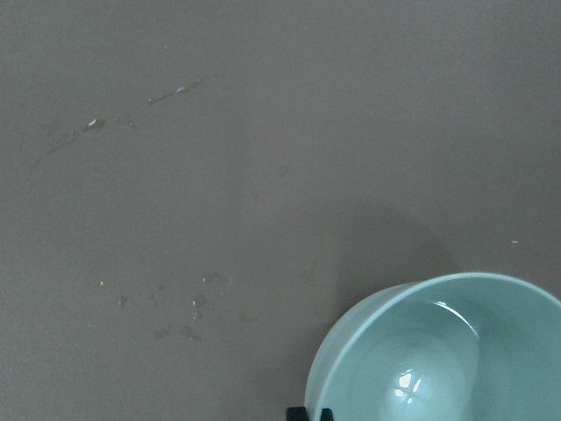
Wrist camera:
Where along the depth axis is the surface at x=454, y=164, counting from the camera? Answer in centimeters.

19.3

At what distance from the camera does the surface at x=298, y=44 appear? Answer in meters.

0.182

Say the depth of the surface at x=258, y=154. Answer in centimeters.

18.2

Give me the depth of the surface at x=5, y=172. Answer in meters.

0.170

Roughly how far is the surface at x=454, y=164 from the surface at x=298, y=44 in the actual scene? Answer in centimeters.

9.2

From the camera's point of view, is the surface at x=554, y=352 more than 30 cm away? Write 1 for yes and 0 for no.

0

